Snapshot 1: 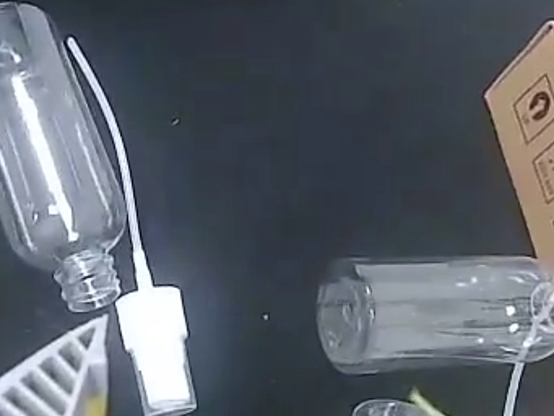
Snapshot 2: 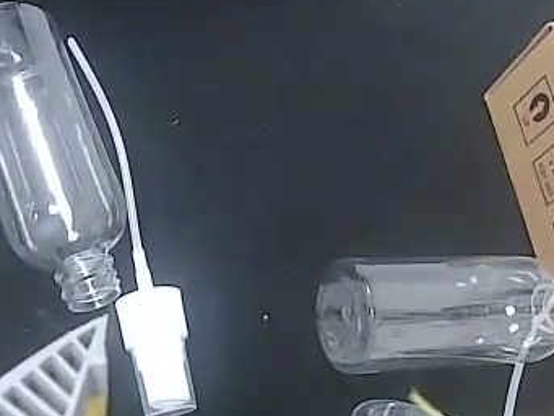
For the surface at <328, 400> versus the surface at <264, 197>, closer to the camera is the surface at <328, 400>.
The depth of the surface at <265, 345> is 296 millimetres.
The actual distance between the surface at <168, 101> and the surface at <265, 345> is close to 138 millimetres.
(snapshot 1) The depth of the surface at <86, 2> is 397 millimetres.
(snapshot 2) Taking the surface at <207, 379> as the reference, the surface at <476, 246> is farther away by 66 millimetres.
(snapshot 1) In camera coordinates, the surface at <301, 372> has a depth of 292 millimetres.
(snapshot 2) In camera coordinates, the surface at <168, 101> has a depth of 365 millimetres.
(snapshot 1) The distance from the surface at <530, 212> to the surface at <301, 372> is 152 millimetres.
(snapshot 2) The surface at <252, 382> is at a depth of 284 millimetres.
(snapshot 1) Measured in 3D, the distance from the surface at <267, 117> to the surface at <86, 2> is 119 millimetres.
